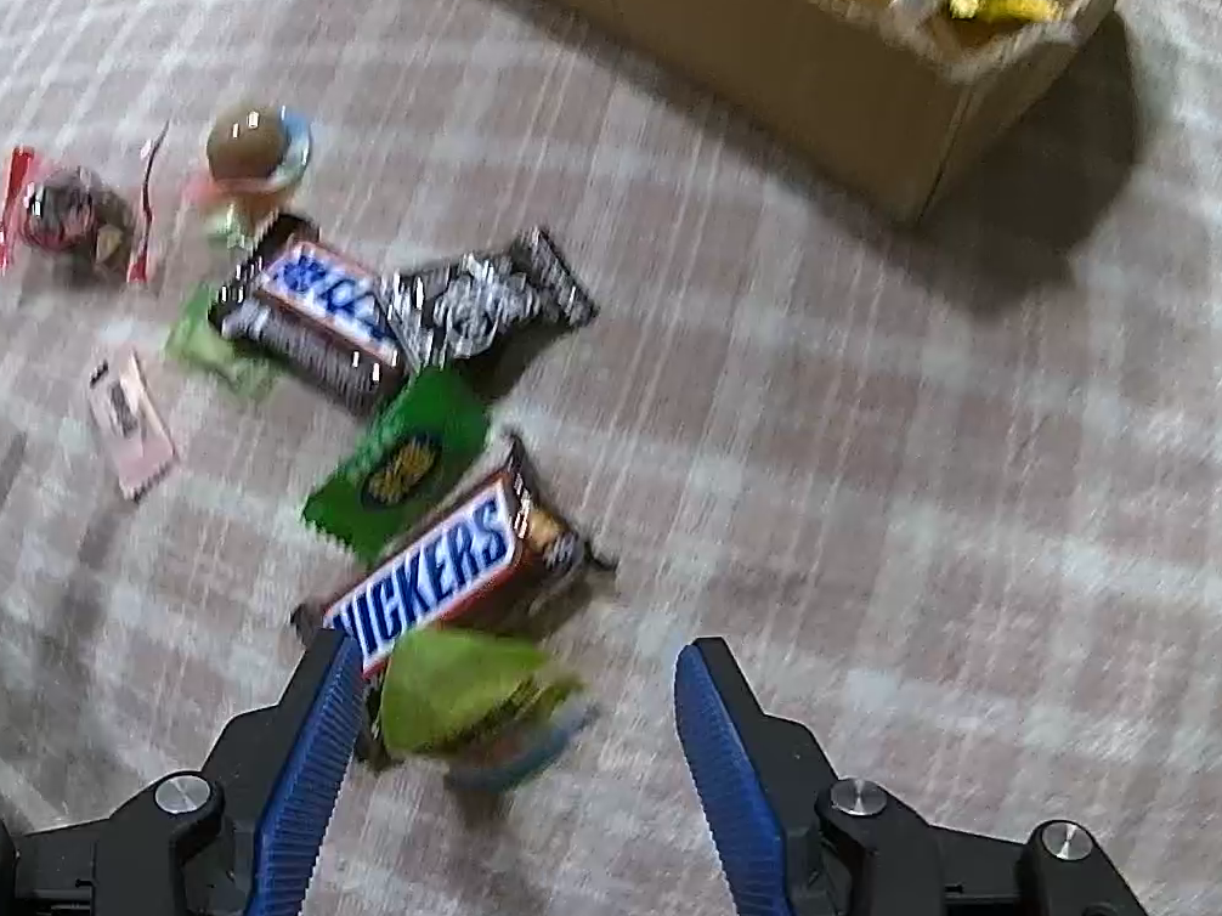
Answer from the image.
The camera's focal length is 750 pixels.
> I need the width of the dark snack bag at pixel [295, 298]. [mm]
31mm
> Which has the larger distance to the camera, the dark snack bag at pixel [295, 298] or the cardboard box at pixel [895, 112]?
the dark snack bag
> Find the real distance, not the image one, between the cardboard box at pixel [895, 112] and the dark snack bag at pixel [295, 298]. [mm]
149mm
